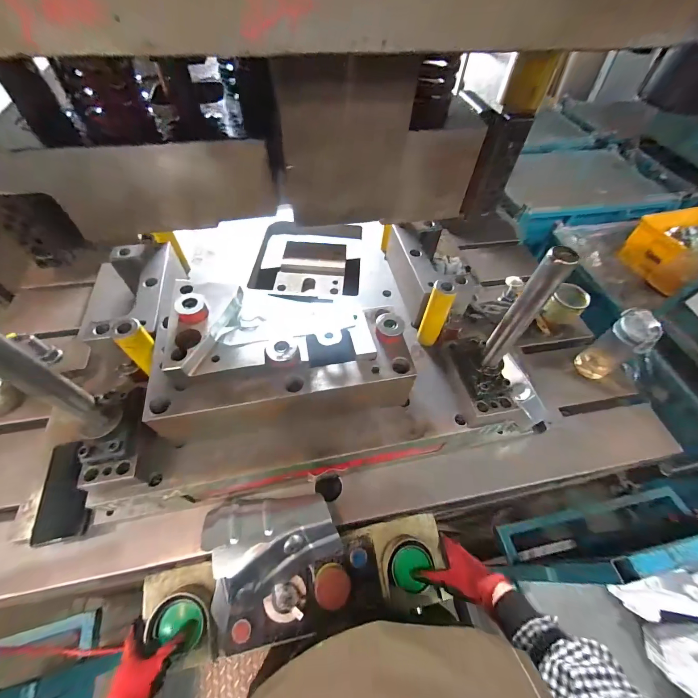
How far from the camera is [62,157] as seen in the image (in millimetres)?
205

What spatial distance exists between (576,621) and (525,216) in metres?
1.93

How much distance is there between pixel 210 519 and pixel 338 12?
616 mm

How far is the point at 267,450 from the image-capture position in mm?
507

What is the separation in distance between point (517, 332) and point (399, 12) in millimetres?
383

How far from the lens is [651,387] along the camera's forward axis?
5.009ft

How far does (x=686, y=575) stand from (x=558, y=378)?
0.62 m

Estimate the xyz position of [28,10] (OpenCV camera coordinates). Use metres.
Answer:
(-0.100, -0.106, 0.099)

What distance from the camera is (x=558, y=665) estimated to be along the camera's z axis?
335 mm

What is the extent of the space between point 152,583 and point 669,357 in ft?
6.57

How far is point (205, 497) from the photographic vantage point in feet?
1.85

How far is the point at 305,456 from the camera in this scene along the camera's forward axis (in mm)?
510

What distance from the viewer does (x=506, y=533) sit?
3.085ft

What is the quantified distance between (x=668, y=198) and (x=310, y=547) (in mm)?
2727

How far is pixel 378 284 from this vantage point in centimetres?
71.8

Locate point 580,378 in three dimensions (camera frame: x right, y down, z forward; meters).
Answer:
(0.561, 0.072, 0.764)

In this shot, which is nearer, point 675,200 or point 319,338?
point 319,338

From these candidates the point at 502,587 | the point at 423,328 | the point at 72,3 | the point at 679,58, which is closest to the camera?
the point at 72,3

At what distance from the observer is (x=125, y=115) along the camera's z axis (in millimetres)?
220

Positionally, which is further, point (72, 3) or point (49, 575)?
point (49, 575)

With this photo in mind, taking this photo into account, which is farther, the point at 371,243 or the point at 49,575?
the point at 371,243

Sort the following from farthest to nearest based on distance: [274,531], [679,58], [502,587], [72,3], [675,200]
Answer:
[675,200] > [274,531] > [502,587] > [679,58] > [72,3]

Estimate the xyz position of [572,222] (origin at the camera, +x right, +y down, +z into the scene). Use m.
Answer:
(1.469, -0.833, 2.071)
